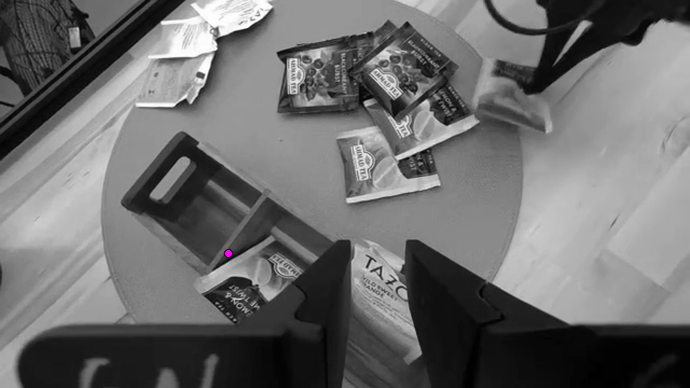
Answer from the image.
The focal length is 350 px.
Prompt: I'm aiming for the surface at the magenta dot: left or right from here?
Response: left

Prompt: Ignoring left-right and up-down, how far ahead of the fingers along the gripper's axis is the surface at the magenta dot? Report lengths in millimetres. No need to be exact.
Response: 120

